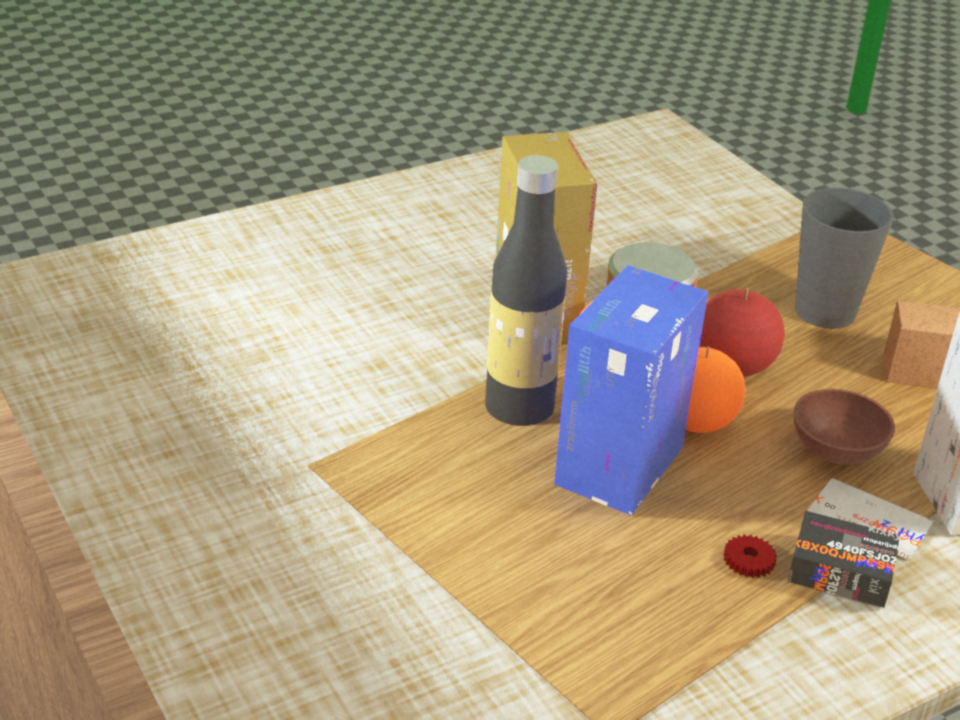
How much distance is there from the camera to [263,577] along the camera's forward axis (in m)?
1.058

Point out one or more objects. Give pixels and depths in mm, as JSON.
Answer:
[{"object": "bowl", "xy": [842, 425], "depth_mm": 1221}, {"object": "bottle", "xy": [527, 304], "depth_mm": 1140}]

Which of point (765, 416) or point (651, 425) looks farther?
point (765, 416)

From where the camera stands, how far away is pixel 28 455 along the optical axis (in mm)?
777

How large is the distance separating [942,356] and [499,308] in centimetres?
40.4

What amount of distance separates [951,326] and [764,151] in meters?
2.253

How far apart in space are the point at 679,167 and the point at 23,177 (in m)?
2.015

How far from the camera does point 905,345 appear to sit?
4.134 ft

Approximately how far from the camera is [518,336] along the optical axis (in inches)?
45.62

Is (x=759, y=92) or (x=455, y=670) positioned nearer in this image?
(x=455, y=670)

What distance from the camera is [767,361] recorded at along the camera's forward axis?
1251 mm

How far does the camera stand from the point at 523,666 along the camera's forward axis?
999mm

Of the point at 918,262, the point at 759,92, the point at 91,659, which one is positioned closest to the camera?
the point at 91,659

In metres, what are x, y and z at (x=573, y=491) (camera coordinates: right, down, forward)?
(0.074, 0.104, 1.145)

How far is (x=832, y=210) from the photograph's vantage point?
4.425 ft

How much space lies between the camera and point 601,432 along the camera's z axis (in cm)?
109.8

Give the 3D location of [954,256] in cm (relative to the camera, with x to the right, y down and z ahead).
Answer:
(101.5, -22.1, 308.9)

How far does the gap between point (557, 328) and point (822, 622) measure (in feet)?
1.015
